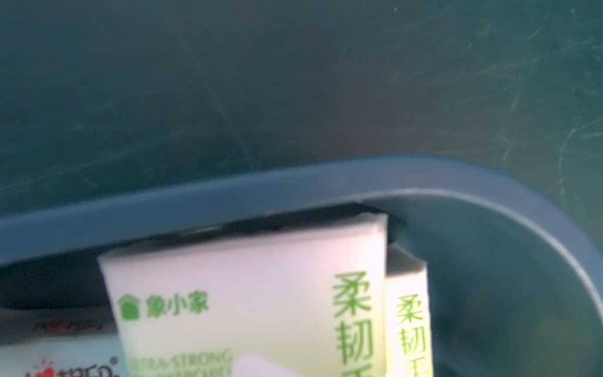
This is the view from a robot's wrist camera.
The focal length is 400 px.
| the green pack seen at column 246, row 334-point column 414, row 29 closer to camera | the green pack seen at column 246, row 334 |
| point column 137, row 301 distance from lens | 6.9 cm |
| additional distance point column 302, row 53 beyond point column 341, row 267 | 4.9 cm |
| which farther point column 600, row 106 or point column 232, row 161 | point column 600, row 106 |
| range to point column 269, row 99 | 12.1 cm |
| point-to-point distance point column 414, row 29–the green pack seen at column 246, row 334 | 10.1 cm |
